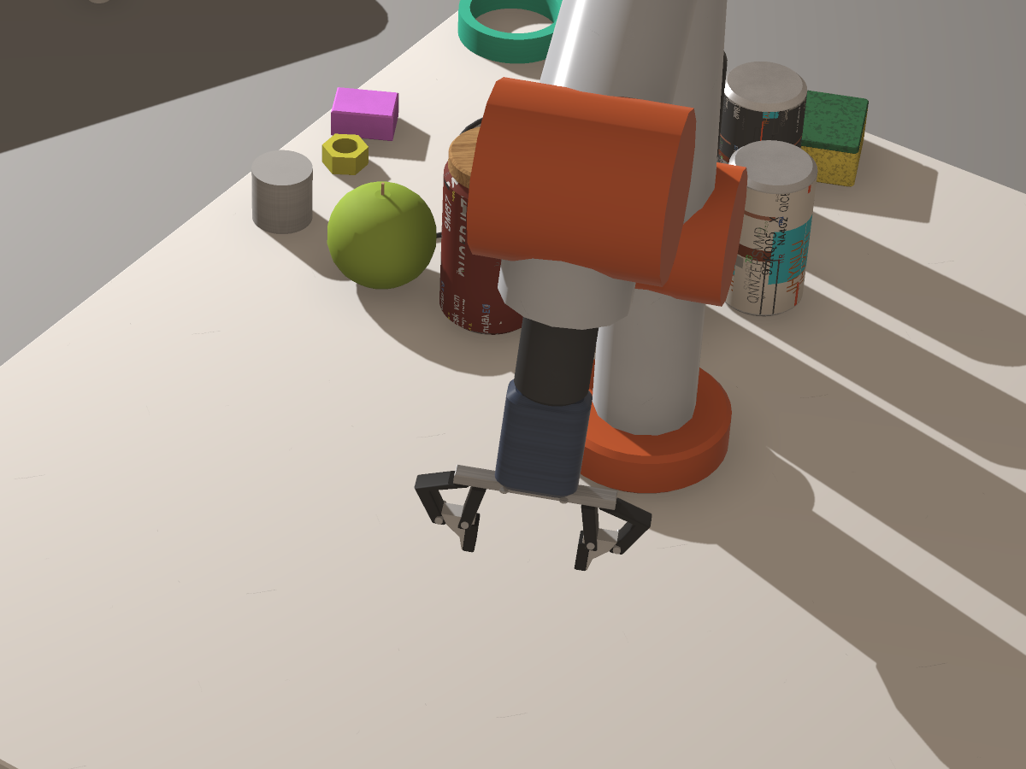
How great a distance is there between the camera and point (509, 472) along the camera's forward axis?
180.8 centimetres

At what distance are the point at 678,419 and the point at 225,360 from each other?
347 mm

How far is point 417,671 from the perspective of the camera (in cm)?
214.4

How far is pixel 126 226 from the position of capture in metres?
3.53

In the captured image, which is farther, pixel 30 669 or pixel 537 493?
pixel 30 669

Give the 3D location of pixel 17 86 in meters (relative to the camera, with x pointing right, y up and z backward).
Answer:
(-0.569, 0.342, -3.726)

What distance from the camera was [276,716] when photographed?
6.908 feet

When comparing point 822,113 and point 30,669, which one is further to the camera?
point 822,113

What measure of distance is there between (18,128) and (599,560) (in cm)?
160.8

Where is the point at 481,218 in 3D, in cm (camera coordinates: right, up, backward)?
(-1.6, 8.7, -169.9)

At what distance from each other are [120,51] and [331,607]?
1724 millimetres

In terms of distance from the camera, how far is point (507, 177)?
168.8cm

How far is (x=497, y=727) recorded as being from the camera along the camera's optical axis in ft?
6.91

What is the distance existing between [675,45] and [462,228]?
60.3cm

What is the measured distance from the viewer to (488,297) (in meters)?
2.40

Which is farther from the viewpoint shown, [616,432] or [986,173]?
[986,173]

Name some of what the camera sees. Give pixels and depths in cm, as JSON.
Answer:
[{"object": "can", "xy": [773, 227], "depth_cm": 239.8}, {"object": "nut", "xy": [344, 154], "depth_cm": 257.0}]

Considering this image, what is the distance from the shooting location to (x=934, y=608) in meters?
2.21
